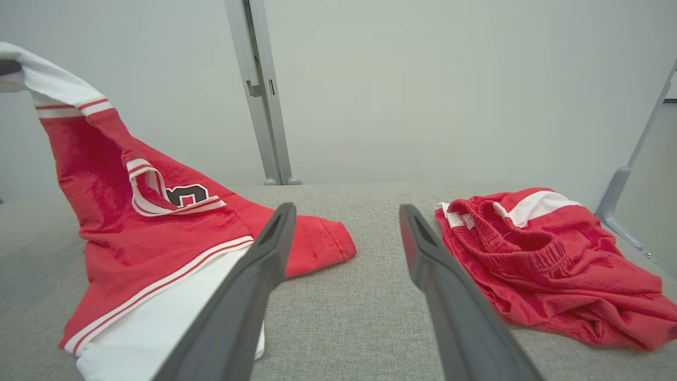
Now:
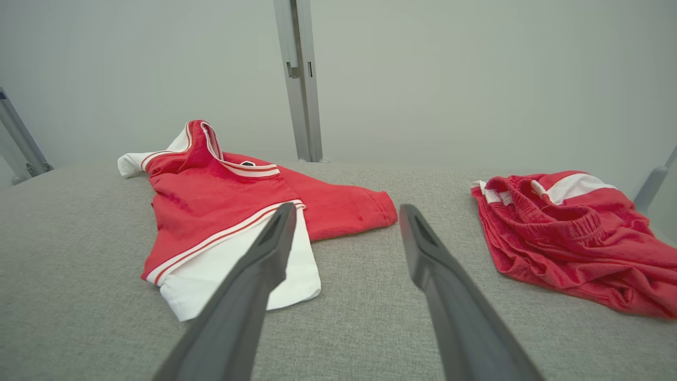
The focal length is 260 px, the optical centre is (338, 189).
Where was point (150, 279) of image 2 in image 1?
[68, 348]
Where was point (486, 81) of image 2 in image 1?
[450, 93]
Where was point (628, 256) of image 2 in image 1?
[596, 286]
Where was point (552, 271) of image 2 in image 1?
[518, 306]
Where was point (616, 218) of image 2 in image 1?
[582, 239]
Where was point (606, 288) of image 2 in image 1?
[576, 320]
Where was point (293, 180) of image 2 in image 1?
[245, 211]
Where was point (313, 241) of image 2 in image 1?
hidden
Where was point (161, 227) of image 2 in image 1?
[91, 280]
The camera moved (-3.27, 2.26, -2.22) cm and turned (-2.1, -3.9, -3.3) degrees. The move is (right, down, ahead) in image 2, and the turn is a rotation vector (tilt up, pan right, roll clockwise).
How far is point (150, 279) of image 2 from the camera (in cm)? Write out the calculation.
In image 1: (68, 348)
Lens distortion: too large to triangulate
Depth by eye ≈ 21.7 cm
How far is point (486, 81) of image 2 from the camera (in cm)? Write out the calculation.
In image 1: (450, 93)
Lens distortion: small
With the camera's turn undone = (450, 93) rotated by (2.1, 3.9, 3.3) degrees = (479, 86)
Disparity in x = 479 - 486 = -7 px, too small to triangulate
Depth by eye ≈ 61.6 cm
